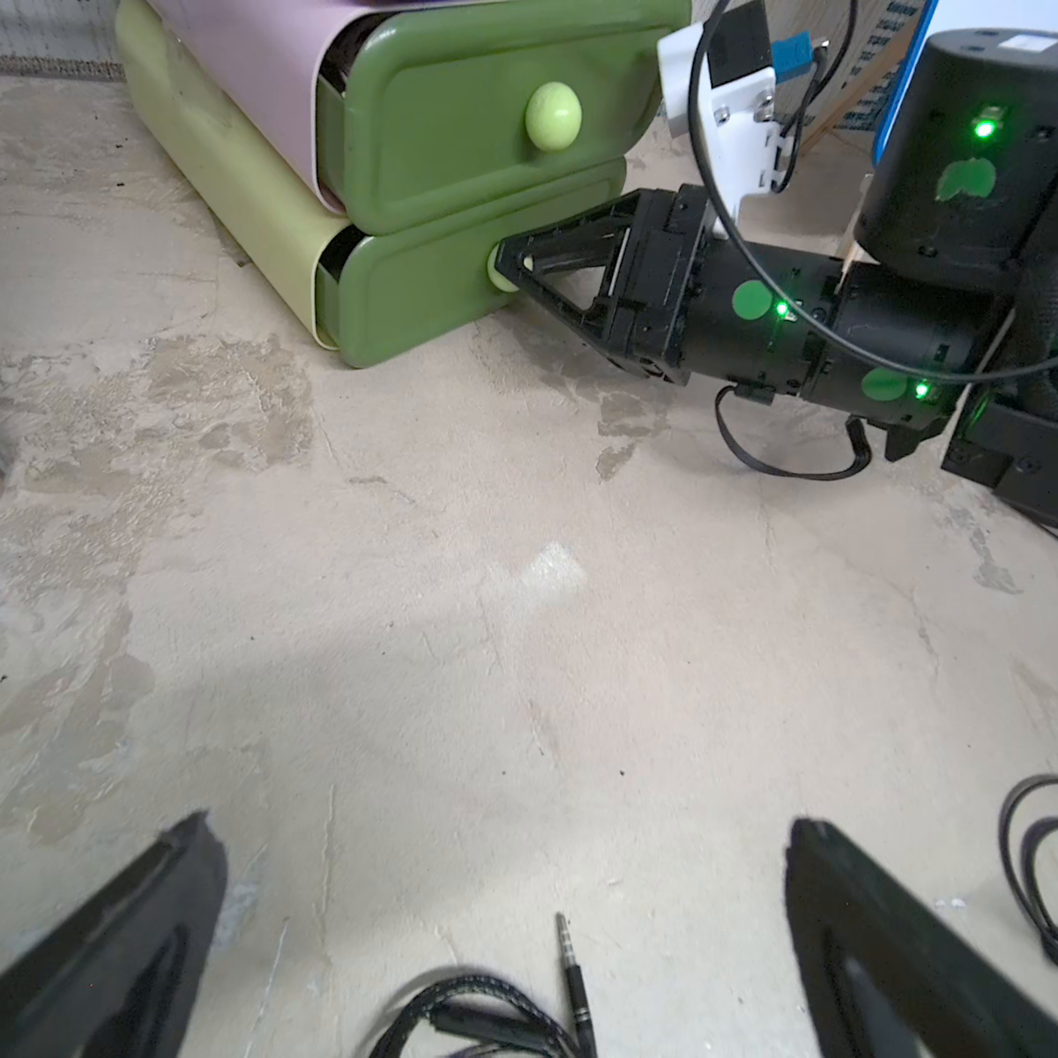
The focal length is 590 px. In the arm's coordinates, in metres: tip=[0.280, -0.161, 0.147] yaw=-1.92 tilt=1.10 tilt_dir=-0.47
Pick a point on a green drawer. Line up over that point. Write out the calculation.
Green drawer: pixel (423, 141)
Spot straight below the gripper: (417, 906)
Gap right in the picture ≈ -0.033 m
Gap up in the picture ≈ 0.231 m
Picture right, in the arm's axes = (cos(yaw), sin(yaw)) = (cos(-1.92), sin(-1.92)) = (-0.342, -0.940)
Picture up, in the arm's axes = (-sin(yaw), cos(yaw)) = (0.940, -0.342)
Move = gap right · picture right + gap up · picture up = -0.033 · (-0.342, -0.940) + 0.231 · (0.940, -0.342) = (0.228, -0.048) m
Target = tip + move = (0.280, -0.161) + (0.228, -0.048) = (0.508, -0.209) m
Distance to move = √(0.228² + (-0.048)²) = 0.233 m
Lined up already (within 0.02 m)? 0.233 ≥ 0.02, so no
